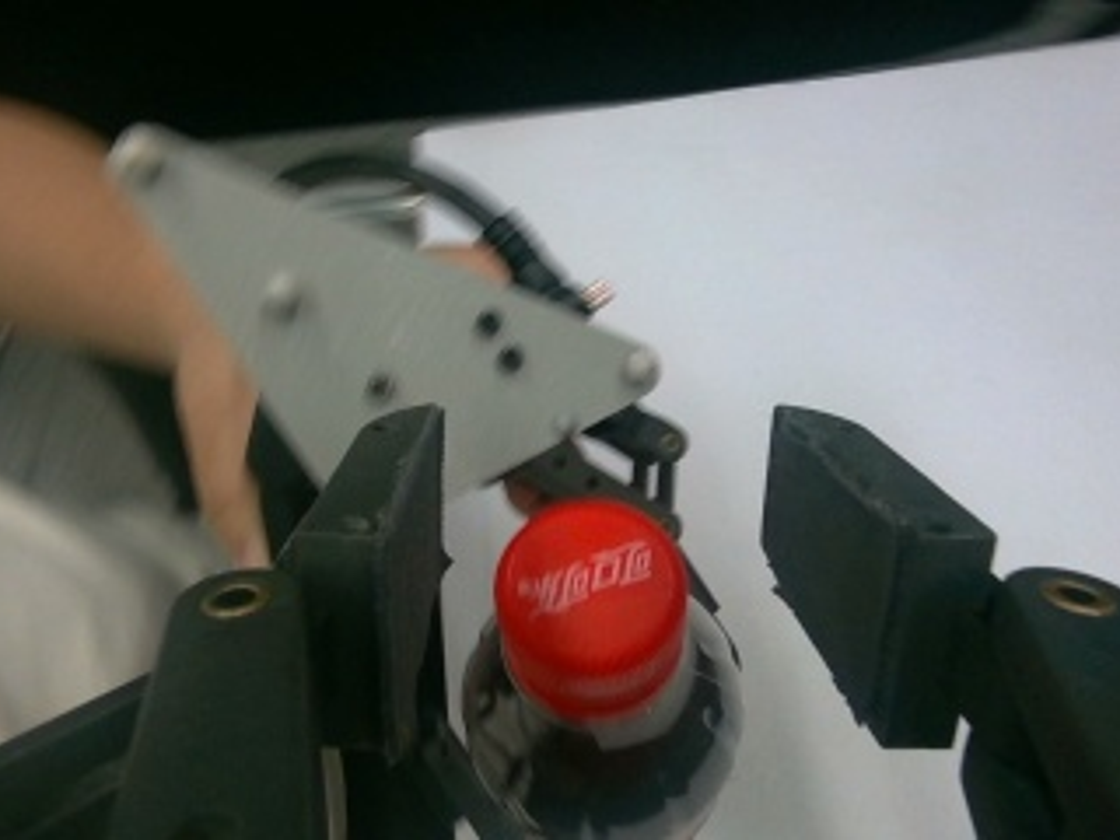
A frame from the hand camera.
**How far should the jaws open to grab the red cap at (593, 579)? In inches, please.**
1.2 in

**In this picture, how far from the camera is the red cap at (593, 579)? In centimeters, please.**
12.8 cm

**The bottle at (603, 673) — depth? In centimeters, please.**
12.1 cm

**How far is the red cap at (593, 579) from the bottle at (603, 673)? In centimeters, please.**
1.5 cm

